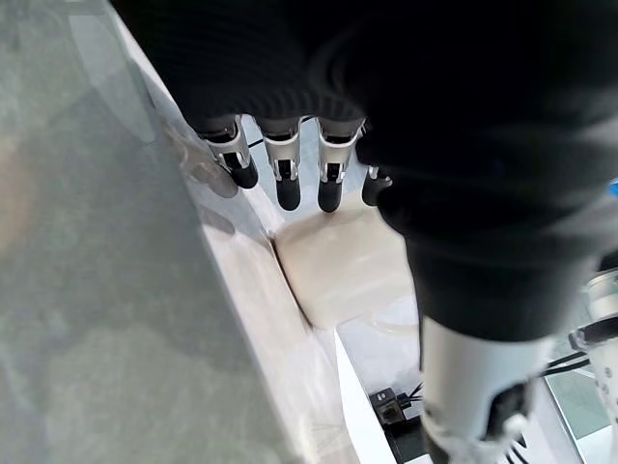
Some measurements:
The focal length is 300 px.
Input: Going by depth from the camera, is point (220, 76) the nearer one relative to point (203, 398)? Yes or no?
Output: Yes
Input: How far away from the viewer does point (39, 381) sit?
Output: ~9.1 cm
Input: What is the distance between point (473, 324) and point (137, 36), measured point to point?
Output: ~9.5 cm
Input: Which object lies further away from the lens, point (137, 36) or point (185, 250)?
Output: Point (185, 250)
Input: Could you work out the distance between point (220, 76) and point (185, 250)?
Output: ~5.4 cm
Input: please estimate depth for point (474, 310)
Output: ~6.2 cm
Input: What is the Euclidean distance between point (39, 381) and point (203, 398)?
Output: ~5.0 cm
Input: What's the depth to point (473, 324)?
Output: ~6.3 cm
